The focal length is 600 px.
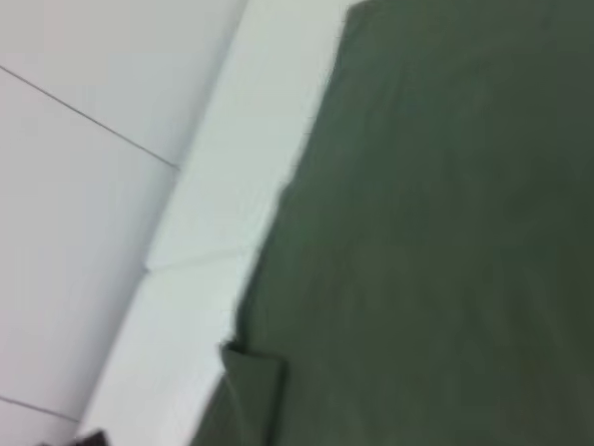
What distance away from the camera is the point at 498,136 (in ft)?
1.44

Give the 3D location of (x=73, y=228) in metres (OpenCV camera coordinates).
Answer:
(-0.304, 0.007, 0.836)

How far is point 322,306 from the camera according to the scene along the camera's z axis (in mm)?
500

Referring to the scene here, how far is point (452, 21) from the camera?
55.1cm

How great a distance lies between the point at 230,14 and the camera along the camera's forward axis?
1.01m

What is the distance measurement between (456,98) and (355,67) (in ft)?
0.59

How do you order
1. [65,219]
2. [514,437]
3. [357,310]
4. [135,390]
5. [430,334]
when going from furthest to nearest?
[65,219] > [135,390] > [357,310] > [430,334] > [514,437]

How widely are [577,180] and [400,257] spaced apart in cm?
13.7

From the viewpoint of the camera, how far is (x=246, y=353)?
0.55 m

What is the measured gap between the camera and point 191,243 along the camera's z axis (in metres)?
0.76

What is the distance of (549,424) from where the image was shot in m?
0.32

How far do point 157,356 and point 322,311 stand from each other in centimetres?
27.4

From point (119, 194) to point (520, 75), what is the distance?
603mm

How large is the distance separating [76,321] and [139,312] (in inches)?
4.23

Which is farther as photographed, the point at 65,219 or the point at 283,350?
the point at 65,219

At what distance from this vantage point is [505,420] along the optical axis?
0.33m

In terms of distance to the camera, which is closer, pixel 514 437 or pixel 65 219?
pixel 514 437

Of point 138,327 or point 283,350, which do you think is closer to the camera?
point 283,350

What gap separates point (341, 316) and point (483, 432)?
0.524ft

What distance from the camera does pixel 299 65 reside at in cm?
76.0

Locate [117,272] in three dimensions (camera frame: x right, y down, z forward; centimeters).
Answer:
(-25.5, 7.0, 86.9)

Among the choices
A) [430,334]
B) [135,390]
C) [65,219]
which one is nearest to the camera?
[430,334]

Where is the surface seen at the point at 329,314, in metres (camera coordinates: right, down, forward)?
(0.026, 0.074, 0.490)
